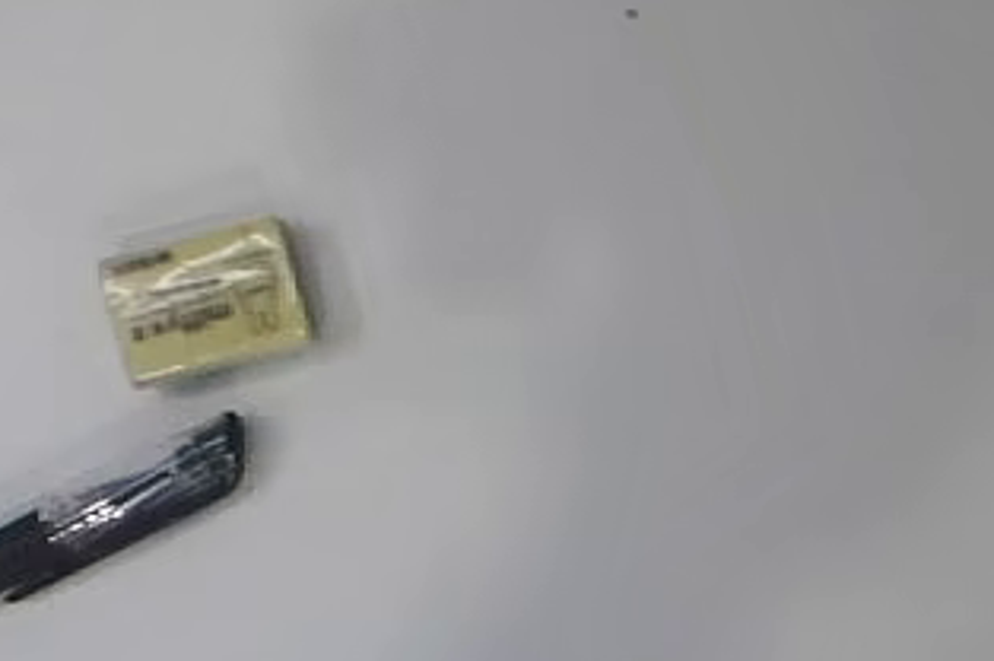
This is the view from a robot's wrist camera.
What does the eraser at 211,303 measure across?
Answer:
3.3 centimeters
